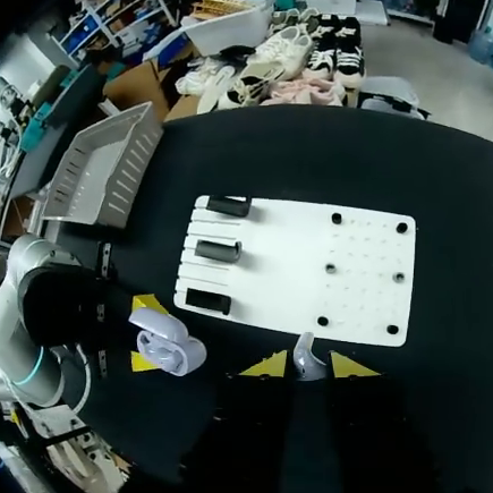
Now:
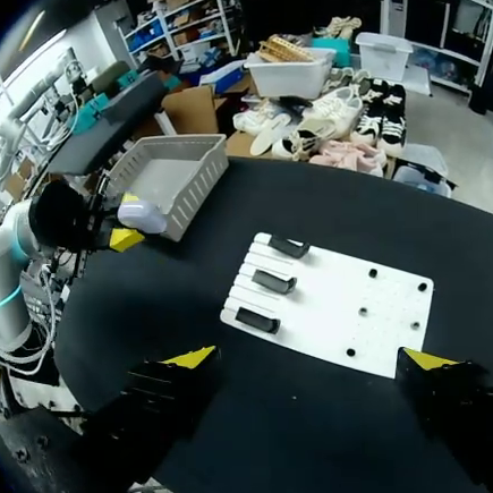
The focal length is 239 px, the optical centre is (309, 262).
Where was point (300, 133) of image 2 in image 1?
[245, 80]
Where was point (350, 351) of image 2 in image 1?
[322, 320]
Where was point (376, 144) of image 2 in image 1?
[332, 77]
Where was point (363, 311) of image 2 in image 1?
[330, 267]
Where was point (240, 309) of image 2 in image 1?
[189, 290]
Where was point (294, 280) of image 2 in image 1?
[238, 244]
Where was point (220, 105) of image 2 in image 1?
[165, 76]
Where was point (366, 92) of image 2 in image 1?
[315, 29]
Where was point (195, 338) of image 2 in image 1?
hidden
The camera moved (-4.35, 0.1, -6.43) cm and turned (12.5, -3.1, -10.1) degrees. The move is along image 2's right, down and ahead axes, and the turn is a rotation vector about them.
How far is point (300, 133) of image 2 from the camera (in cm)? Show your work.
Same point in image 1: (245, 80)
Lens distortion: too large to triangulate
Depth by eye ≈ 72.6 cm
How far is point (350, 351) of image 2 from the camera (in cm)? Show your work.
Same point in image 1: (322, 320)
Lens distortion: too large to triangulate
Depth by eye ≈ 30.4 cm
